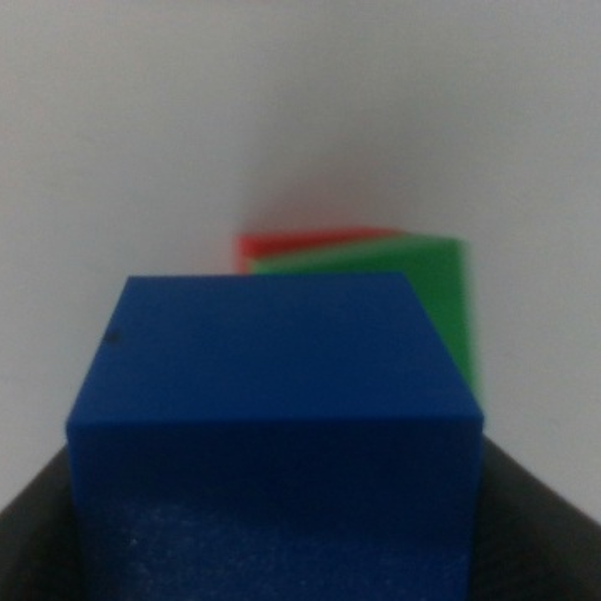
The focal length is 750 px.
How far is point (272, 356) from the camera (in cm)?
10.9
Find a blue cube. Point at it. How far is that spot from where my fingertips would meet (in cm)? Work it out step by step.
Where the fingertips would meet: at (287, 485), depth ≈ 11.9 cm
Blue cube: at (276, 419), depth ≈ 9.0 cm
Ahead = object depth - fingertip depth = 9.0 - 11.9 = -2.9 cm
Right of the fingertips ≈ -0.2 cm
Down from the fingertips ≈ -1.5 cm
Total distance = √(ahead² + right² + down²) = √((-2.9)² + (-0.2)² + (-1.5)²) = 3.3 cm
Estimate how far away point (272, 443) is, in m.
0.09
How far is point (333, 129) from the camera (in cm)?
27.0
